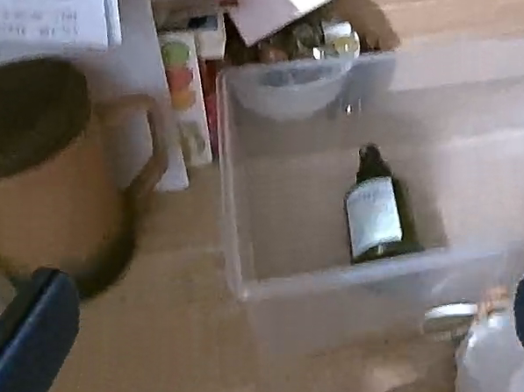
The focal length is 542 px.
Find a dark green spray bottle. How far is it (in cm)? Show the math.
Location: (377, 208)
Edges: (344, 207), (405, 196)
Apparent size = sqrt((405 - 344)^2 + (207 - 196)^2) = 62 px
Physical size: about 3.4 cm
Distance = focal length * physical size / apparent size = 542 * 3.4 / 62 = 29.7 cm
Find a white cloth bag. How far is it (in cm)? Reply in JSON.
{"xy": [506, 376], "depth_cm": 18.7}
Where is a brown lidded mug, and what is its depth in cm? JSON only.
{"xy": [27, 159], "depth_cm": 22.0}
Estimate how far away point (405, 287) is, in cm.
22.8
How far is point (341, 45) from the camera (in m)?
0.383
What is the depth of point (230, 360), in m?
0.258
